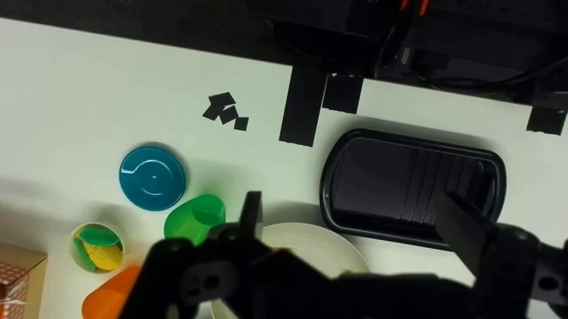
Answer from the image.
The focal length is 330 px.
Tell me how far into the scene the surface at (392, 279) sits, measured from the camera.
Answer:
3.7in.
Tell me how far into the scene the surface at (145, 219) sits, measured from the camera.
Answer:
19.9in.
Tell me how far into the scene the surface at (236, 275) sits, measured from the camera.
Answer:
4.3in.
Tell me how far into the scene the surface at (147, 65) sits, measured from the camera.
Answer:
17.9in.
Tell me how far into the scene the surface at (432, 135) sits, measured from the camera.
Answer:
18.5in.
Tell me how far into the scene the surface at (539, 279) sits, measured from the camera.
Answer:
4.4in.
